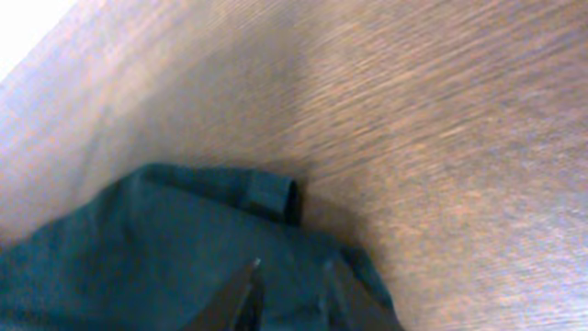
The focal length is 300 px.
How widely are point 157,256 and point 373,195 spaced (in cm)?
14.1

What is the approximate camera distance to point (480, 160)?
0.12m

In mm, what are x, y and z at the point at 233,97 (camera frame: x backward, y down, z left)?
(-179, -41, 35)

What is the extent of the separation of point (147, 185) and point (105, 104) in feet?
0.31

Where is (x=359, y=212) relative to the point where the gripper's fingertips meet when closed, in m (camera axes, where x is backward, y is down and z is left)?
(-0.042, -0.013, -0.032)

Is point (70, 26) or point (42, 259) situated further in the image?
point (70, 26)

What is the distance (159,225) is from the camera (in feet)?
0.62

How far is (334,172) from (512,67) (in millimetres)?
83

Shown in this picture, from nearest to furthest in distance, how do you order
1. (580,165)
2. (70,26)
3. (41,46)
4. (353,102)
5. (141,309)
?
1. (580,165)
2. (353,102)
3. (141,309)
4. (70,26)
5. (41,46)

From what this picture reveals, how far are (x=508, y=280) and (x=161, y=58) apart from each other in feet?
0.78

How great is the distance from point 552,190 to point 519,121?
0.090ft

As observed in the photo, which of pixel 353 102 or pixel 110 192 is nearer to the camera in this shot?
pixel 353 102

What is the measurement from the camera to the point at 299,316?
139mm

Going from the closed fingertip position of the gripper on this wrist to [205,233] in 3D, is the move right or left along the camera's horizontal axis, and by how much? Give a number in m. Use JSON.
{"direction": "left", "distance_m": 0.049}

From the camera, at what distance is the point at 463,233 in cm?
11.7

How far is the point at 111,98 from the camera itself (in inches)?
9.33

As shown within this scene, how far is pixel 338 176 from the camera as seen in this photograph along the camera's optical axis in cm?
14.4

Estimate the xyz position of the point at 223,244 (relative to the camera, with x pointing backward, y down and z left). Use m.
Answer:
(-0.163, 0.043, 0.037)

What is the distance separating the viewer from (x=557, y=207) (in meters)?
0.10

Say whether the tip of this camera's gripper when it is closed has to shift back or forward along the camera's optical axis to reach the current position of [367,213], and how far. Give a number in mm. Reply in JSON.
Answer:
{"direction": "forward", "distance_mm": 41}

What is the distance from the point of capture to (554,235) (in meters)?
0.10

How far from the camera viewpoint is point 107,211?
21.6 cm

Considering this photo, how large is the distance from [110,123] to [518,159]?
26.1 cm

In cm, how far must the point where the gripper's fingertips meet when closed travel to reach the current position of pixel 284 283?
5.2

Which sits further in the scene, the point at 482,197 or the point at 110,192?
the point at 110,192

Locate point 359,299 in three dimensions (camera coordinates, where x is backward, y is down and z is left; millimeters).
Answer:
(-65, 29, -15)

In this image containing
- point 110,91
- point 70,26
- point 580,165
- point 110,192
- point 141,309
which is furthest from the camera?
point 70,26
